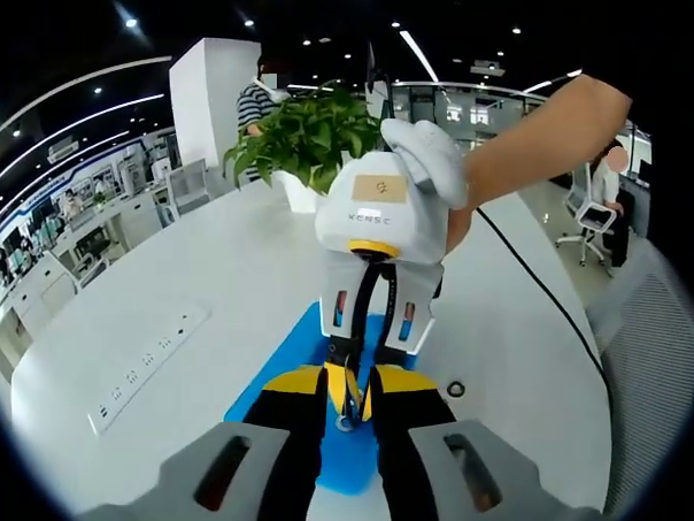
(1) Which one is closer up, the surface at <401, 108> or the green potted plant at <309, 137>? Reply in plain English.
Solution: Going with the green potted plant at <309, 137>.
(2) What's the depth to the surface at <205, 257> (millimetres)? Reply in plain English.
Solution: It's about 489 mm away.
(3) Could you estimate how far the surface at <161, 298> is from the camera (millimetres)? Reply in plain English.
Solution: 369 mm.
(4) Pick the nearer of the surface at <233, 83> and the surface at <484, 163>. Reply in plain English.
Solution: It's the surface at <484, 163>.
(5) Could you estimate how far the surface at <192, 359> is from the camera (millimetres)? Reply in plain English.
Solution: 255 mm from the camera.
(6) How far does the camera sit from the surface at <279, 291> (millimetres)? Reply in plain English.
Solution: Roughly 368 mm from the viewpoint.
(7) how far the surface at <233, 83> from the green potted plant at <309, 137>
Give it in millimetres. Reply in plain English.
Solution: About 3042 mm.
